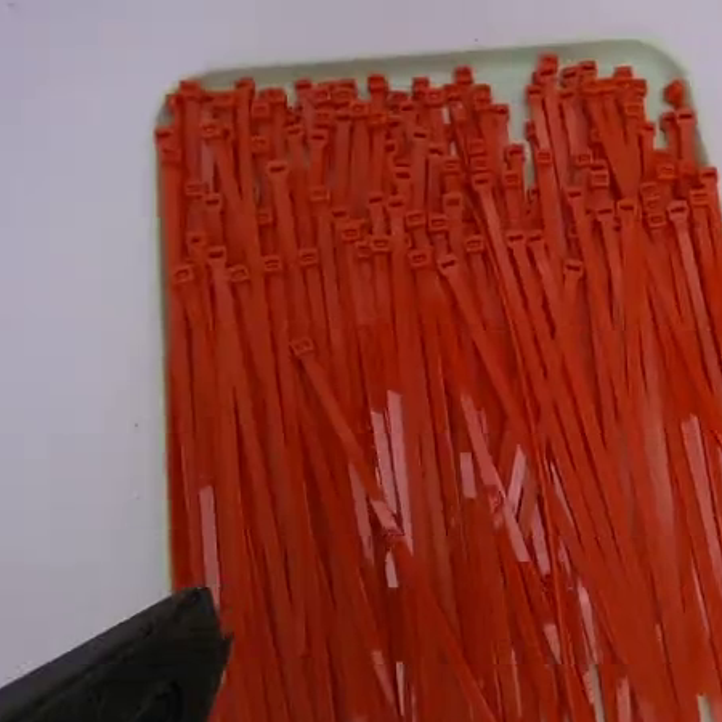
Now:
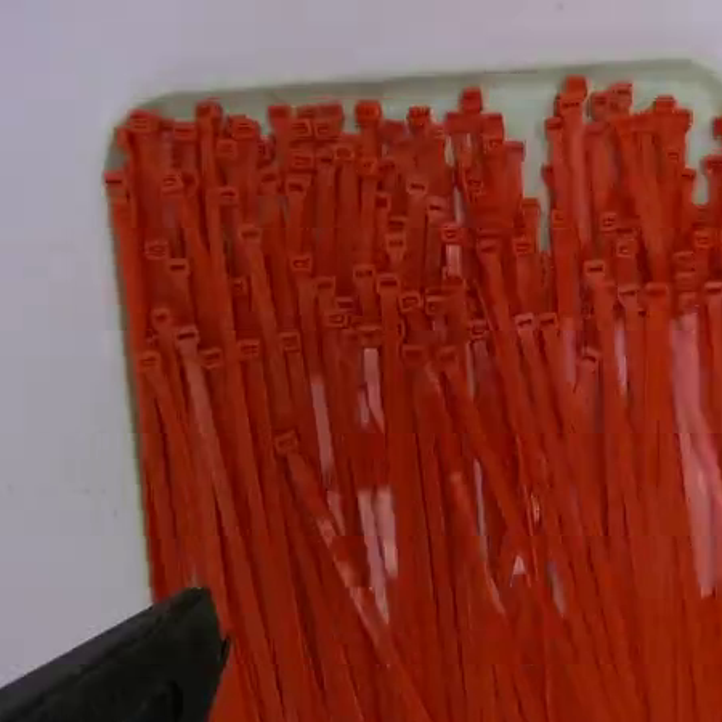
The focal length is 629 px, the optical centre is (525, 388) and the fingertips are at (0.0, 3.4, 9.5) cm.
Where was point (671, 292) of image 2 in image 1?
[641, 213]
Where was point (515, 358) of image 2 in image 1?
[509, 266]
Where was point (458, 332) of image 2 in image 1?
[457, 246]
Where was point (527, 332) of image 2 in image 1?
[518, 246]
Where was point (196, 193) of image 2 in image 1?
[232, 144]
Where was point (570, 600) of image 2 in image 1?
[571, 489]
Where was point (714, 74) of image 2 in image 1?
[664, 54]
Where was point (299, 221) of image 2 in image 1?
[319, 162]
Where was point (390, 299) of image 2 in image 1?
[398, 217]
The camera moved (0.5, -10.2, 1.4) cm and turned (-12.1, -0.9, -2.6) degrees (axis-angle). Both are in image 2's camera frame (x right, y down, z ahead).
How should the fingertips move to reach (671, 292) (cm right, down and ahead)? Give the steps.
Match in image 1: (641, 213)
Lens distortion: small
With the camera's turn undone = (641, 213) rotated by (12.1, 0.9, 2.6) degrees = (674, 64)
Disparity in y = 64 − 292 = -228 px
Pixels from centre = 64 − 388 = -324 px
Depth = (focal length × move down − pixels from centre × move ahead) / disparity = (629 × (-10.2) − (-324) × 1.4) / (-228) = (-6415.8 − (-453.6)) / (-228) = -5962.2 / (-228) = 26.1 cm
Right of the camera = (x − centre x) × depth / focal length = (671 − 525) × 26.1 / 629 = 6.1 cm
Down from the camera = (y − centre y) × depth / focal length = (292 − 388) × 26.1 / 629 = -4.0 cm
Offset = (right, down, depth) − fingertips = (6.1, -4.0, 26.1) − (0.0, 3.4, 9.5) = (6.1, -7.4, 16.6) cm
Is that point where the fingertips would close? no
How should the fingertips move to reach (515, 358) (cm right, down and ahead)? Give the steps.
Match in image 1: (509, 266)
Lens distortion: small
With the camera's turn undone = (509, 266) rotated by (12.1, 0.9, 2.6) degrees = (527, 120)
Disparity in y = 120 − 358 = -238 px
Pixels from centre = 120 − 388 = -268 px
Depth = (focal length × move down − pixels from centre × move ahead) / disparity = (629 × (-10.2) − (-268) × 1.4) / (-238) = (-6415.8 − (-375.2)) / (-238) = -6040.6 / (-238) = 25.4 cm
Right of the camera = (x − centre x) × depth / focal length = (515 − 525) × 25.4 / 629 = -0.4 cm
Down from the camera = (y − centre y) × depth / focal length = (358 − 388) × 25.4 / 629 = -1.2 cm
Offset = (right, down, depth) − fingertips = (-0.4, -1.2, 25.4) − (0.0, 3.4, 9.5) = (-0.4, -4.6, 15.9) cm
Is that point where the fingertips would close? no
